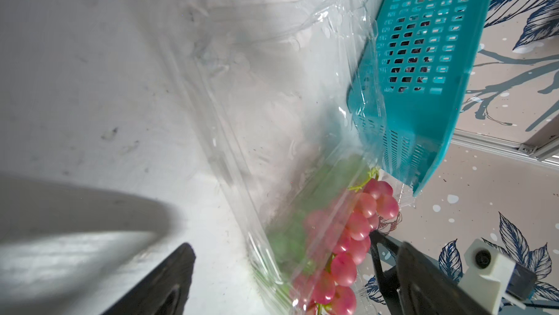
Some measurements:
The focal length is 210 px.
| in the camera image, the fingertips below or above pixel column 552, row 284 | above |
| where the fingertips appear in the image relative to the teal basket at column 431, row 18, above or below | below |
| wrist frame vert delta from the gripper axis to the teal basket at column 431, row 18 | up by 9.1 cm |
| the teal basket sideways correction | right by 13.9 cm |
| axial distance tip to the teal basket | 17.4 cm |
